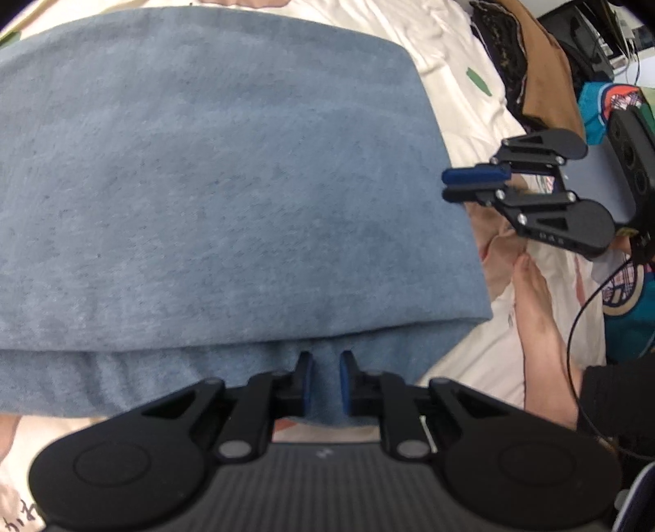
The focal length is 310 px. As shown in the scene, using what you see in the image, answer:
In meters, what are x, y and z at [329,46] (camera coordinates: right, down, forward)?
(0.005, -0.188, 0.181)

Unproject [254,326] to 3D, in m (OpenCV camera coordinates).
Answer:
(-0.034, 0.020, 0.147)

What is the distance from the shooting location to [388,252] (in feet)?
0.623

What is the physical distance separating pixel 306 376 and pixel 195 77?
18.1cm

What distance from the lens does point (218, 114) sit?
0.148 m

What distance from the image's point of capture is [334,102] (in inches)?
7.31

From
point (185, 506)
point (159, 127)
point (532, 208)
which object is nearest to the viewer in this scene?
point (185, 506)

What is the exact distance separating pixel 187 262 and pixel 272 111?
0.352 feet

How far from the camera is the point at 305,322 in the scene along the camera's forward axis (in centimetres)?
15.9

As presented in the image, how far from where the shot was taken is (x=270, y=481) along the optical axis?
4.9 cm

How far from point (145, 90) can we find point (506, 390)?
42.1 cm

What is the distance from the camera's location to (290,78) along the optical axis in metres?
0.171

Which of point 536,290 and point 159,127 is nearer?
point 159,127

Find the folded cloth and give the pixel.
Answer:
[229,197]

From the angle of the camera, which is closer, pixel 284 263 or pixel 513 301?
pixel 284 263

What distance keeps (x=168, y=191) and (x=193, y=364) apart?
0.291ft

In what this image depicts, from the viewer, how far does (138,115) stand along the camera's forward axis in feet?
0.408

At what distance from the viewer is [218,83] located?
148 mm
